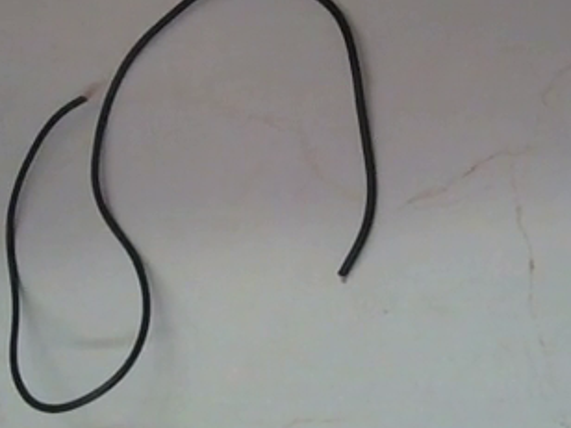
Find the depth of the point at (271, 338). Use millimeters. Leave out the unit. 267
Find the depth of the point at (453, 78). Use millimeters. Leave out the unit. 226
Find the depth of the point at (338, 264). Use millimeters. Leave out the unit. 251
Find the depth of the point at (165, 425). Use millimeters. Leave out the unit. 295
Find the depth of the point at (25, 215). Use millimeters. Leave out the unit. 338
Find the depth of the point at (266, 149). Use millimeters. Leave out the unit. 266
